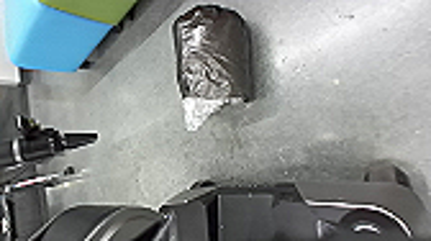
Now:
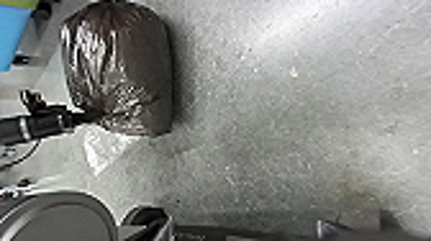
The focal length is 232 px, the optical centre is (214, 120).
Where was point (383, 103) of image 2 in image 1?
[397, 102]
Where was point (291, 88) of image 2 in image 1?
[333, 92]
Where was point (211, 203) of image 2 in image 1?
[263, 177]
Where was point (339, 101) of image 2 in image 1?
[368, 100]
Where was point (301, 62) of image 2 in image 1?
[342, 75]
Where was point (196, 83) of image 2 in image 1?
[257, 86]
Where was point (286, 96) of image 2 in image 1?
[329, 97]
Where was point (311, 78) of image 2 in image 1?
[349, 85]
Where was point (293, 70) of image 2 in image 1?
[336, 80]
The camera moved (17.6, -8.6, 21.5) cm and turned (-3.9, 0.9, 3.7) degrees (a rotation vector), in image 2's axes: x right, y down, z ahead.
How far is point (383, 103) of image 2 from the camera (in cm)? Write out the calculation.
Match in image 1: (397, 102)
Lens distortion: small
With the camera's turn undone = (397, 102) rotated by (3.9, -0.9, -3.7) degrees = (391, 75)
Parallax in y = 75 - 103 = -28 px
Pixels from centre = 75 - 120 = -45 px
Depth = (focal length · move down - pixels from centre · move ahead) / parallax = (232 · (-8.6) - (-45) · 21.5) / (-28) = (-1995.2 - (-967.5)) / (-28) = -1027.7 / (-28) = 36.7 cm
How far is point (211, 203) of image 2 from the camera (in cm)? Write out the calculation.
Match in image 1: (263, 177)
Lens distortion: small
With the camera's turn undone = (263, 177) rotated by (3.9, -0.9, -3.7) degrees = (262, 157)
Parallax in x = 262 - 211 = 51 px
Pixels from centre = 262 - 214 = 48 px
Depth = (focal length · move right - pixels from centre · move ahead) / parallax = (232 · 17.6 - 48 · 21.5) / 51 = (4083.2 - 1032) / 51 = 3051.2 / 51 = 59.8 cm
